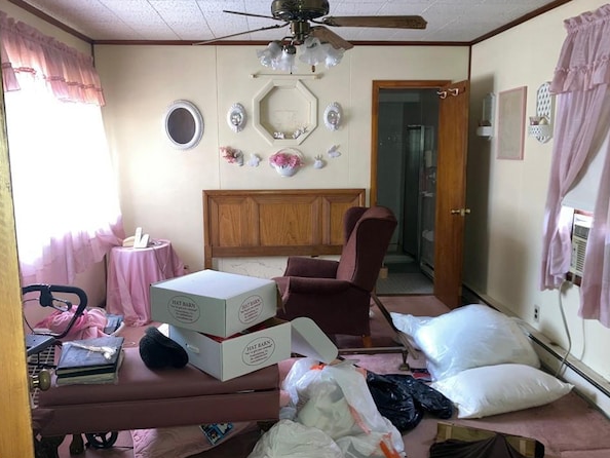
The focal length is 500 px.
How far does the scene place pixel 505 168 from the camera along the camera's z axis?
3.76 m

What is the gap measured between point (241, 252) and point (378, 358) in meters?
1.68

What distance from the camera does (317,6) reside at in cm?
240

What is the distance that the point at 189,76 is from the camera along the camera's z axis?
4214 mm

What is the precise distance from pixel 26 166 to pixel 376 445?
7.65ft

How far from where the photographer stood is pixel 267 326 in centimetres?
201

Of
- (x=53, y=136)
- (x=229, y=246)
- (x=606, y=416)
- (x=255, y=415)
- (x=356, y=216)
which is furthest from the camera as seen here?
(x=229, y=246)

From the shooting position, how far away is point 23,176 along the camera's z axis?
107 inches

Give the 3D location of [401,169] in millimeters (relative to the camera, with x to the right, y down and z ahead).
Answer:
(1181, -727, 6102)

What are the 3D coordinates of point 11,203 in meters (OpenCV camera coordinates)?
(-0.42, -0.04, 0.71)

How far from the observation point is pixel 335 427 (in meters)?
1.97

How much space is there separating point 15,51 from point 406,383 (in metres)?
2.78

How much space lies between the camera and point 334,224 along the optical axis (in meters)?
4.43

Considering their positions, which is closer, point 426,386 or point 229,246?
point 426,386

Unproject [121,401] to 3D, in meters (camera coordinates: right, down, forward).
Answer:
(-0.69, 0.64, 1.85)

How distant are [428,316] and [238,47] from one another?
2.75 meters

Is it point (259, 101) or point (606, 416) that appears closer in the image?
point (606, 416)

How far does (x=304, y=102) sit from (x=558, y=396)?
116 inches

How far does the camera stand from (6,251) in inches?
27.7

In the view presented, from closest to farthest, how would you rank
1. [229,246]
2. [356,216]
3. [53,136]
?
[53,136] < [356,216] < [229,246]

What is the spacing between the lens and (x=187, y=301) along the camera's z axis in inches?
75.2

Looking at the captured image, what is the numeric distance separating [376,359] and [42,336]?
1953 mm

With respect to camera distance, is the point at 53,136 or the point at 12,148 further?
the point at 53,136
